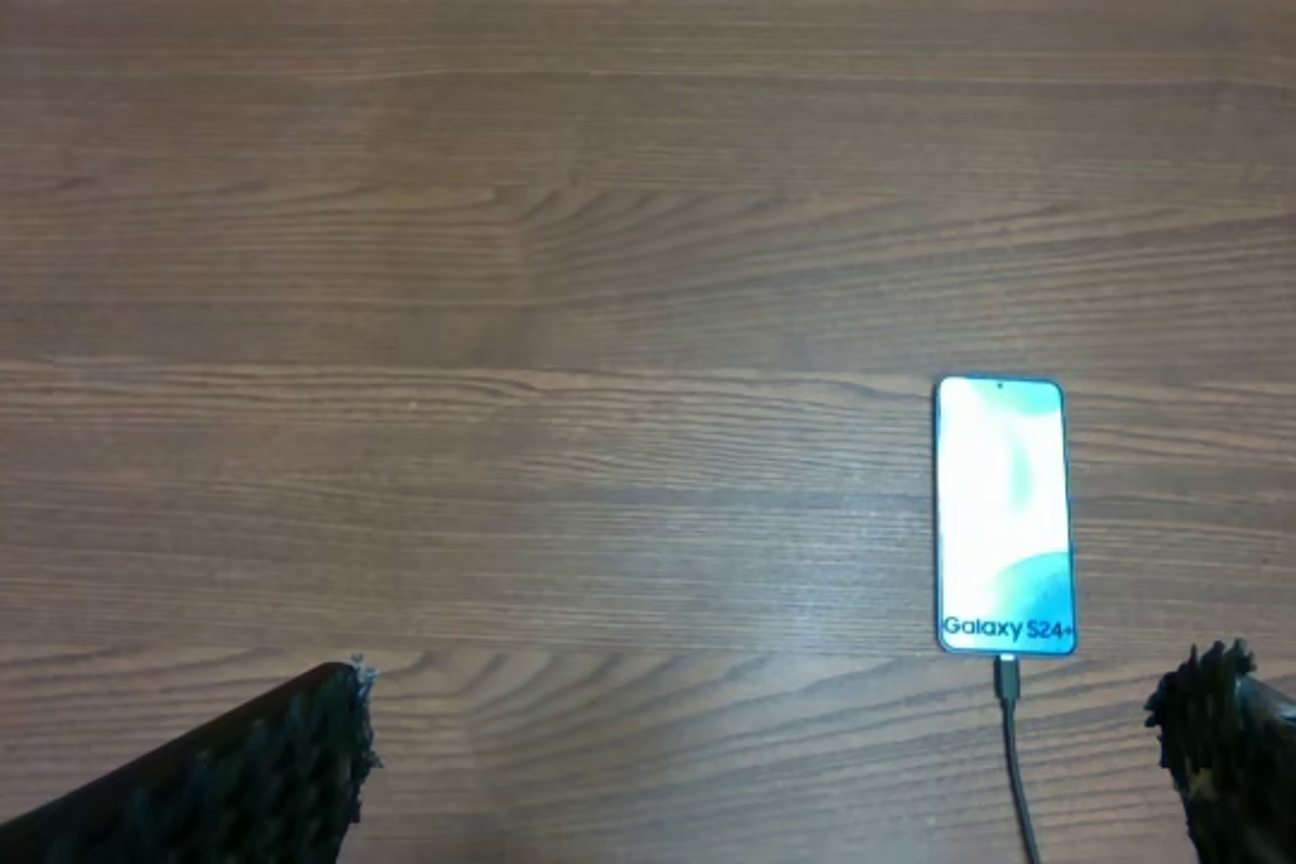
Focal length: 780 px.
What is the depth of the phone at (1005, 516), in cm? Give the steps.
Actual size ≈ 15.9 cm
Edges: (1003, 377), (1007, 653)
Apparent size = sqrt((1007 - 1003)^2 + (653 - 377)^2) = 276 px
Depth = focal length * actual size / apparent size = 780 * 15.9 / 276 = 44.9 cm
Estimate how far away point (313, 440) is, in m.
0.45
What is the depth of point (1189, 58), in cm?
54.4
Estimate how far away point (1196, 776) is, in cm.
8.7
